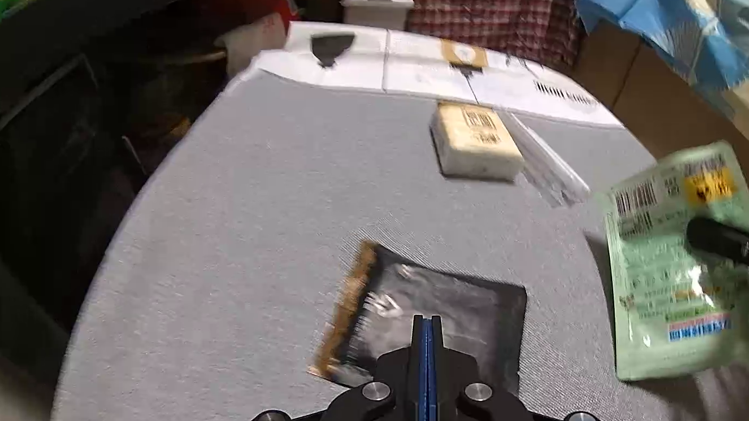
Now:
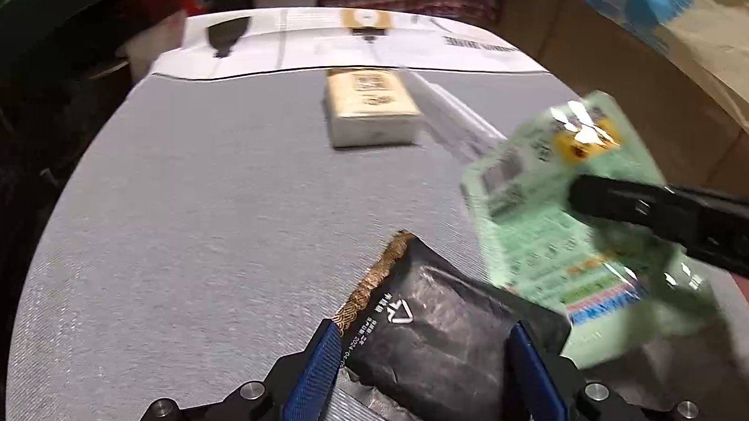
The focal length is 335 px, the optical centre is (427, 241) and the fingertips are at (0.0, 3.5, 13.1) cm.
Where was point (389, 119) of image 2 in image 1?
[495, 157]
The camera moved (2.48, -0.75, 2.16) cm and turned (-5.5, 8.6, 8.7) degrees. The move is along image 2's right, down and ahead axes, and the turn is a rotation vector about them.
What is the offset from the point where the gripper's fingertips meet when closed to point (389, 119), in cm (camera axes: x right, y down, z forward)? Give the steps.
Match in image 1: (495, 157)
Lens distortion: too large to triangulate
Depth by eye ≈ 18.8 cm
Right of the camera ≈ -2.3 cm
Down from the camera ≈ -7.2 cm
From the fingertips = (right, down, depth) − fingertips = (-2.3, -7.2, 18.8) − (0.0, 3.5, 13.1) = (-2.3, -10.7, 5.7) cm
If I closed now, would that point be between the fingertips? no
